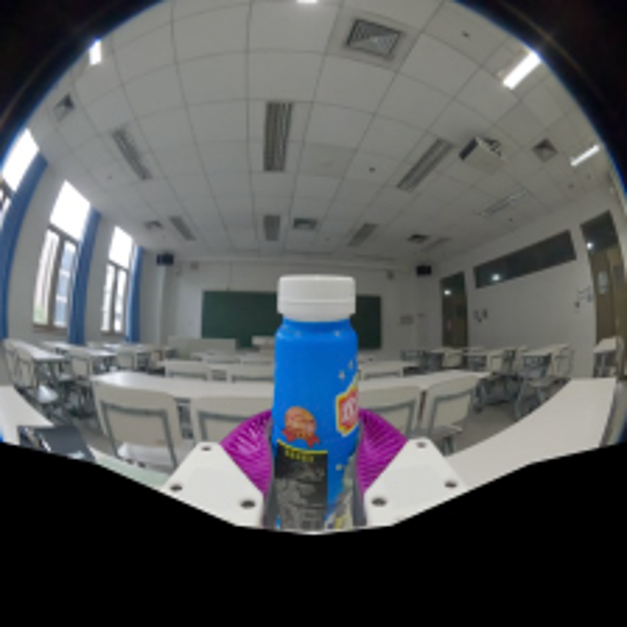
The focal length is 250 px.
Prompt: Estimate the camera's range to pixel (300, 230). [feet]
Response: 15.8 feet

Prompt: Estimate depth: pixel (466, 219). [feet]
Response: 12.9 feet

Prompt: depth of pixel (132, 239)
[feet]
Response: 14.0 feet

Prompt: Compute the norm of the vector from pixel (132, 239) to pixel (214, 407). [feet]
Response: 17.7 feet

